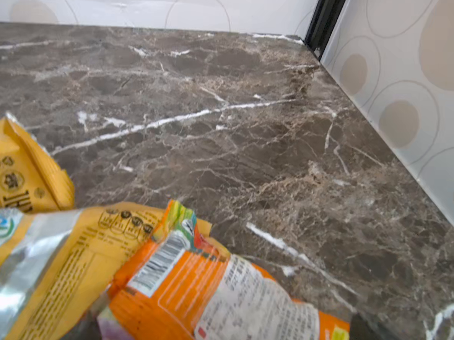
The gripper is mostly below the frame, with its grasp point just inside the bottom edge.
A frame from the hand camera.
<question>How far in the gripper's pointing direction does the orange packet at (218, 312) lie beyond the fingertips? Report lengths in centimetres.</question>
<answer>Approximately 1.6 centimeters.</answer>
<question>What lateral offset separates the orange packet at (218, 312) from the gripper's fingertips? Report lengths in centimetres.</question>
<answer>Approximately 0.4 centimeters left.</answer>
